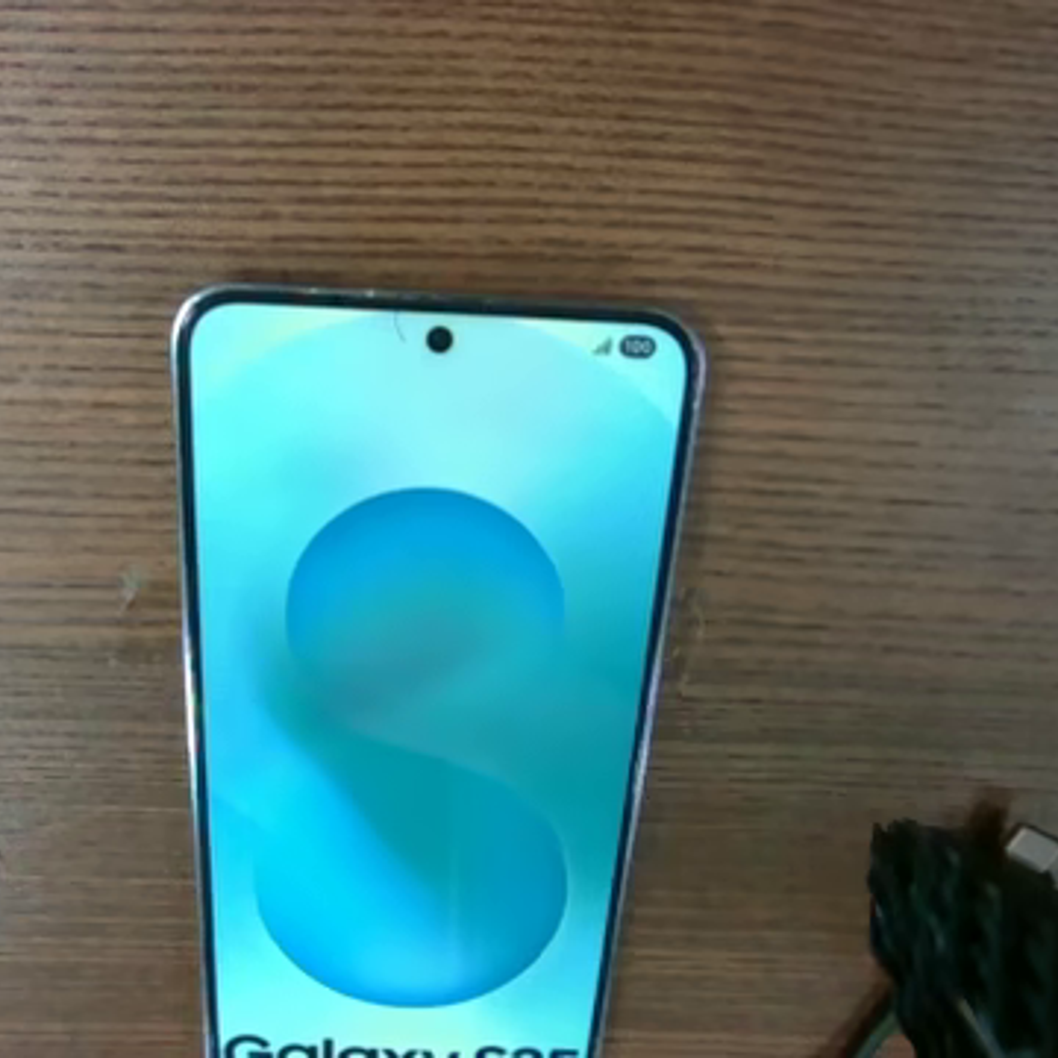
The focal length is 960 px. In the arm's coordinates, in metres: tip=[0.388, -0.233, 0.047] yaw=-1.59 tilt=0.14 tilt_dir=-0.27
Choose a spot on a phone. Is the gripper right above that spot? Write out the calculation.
Phone: pixel (445, 648)
Where the gripper would land: (430, 653)
Offset right in the image ~ 0.002 m
Offset up in the image ~ 0.000 m
Image right, in the arm's axes = (cos(yaw), sin(yaw)) = (cos(-1.59), sin(-1.59)) = (-0.019, -1.000)
Image up, in the arm's axes = (-sin(yaw), cos(yaw)) = (1.000, -0.019)
Move = offset right * image right + offset up * image up = 0.002 * (-0.019, -1.000) + 0.000 * (1.000, -0.019) = (0.000, -0.002) m
Target = tip + move = (0.388, -0.233) + (0.000, -0.002) = (0.388, -0.235) m
Distance to move = sqrt(0.000**2 + (-0.002)**2) = 0.002 m
Lined up (within 0.02 m)? 0.002 < 0.02, so yes
